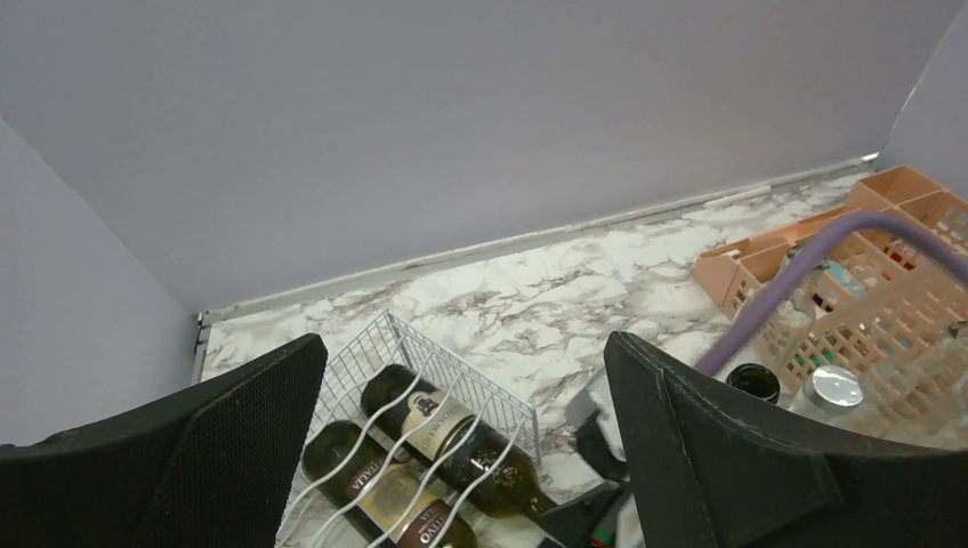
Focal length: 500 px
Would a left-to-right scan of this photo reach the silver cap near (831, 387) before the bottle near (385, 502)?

No

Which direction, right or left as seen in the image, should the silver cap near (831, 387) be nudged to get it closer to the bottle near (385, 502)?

Left

